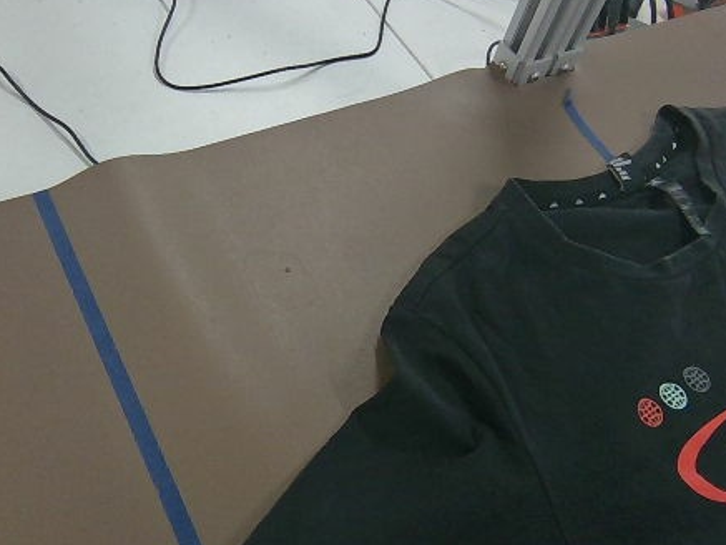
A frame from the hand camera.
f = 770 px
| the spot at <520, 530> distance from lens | 41 cm |
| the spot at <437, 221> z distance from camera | 53 cm |
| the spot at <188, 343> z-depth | 44 cm |
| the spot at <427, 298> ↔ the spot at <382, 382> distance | 6 cm |
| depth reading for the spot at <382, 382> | 45 cm |
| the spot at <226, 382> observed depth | 43 cm |
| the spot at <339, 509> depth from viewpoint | 40 cm |
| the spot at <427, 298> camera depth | 48 cm |
